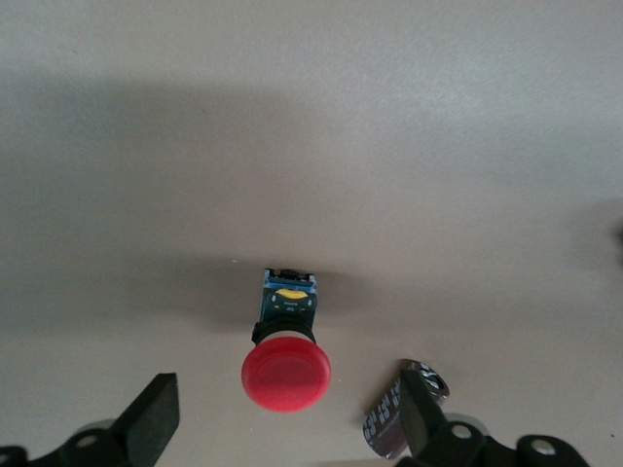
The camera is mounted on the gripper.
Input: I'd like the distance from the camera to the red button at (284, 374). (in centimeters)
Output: Approximately 15.4 centimeters.
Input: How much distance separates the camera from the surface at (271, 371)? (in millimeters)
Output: Approximately 153 millimeters.
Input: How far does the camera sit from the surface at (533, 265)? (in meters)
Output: Approximately 0.233 meters.
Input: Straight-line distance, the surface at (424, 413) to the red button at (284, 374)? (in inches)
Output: Approximately 2.3 inches.
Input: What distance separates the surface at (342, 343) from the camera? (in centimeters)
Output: Approximately 24.1 centimeters.
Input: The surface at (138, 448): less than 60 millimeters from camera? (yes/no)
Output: No.
